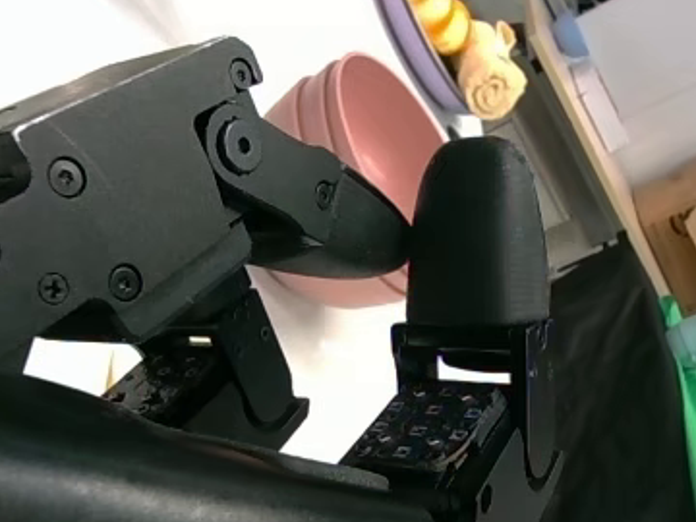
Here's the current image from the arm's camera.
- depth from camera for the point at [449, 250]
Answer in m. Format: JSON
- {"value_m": 0.140}
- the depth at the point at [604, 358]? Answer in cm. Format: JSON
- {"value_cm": 102.8}
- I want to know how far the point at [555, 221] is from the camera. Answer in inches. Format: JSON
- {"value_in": 80.5}
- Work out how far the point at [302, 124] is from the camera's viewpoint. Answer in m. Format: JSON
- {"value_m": 0.362}
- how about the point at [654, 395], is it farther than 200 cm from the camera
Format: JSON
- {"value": false}
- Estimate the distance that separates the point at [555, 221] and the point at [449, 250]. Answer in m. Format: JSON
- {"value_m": 1.985}
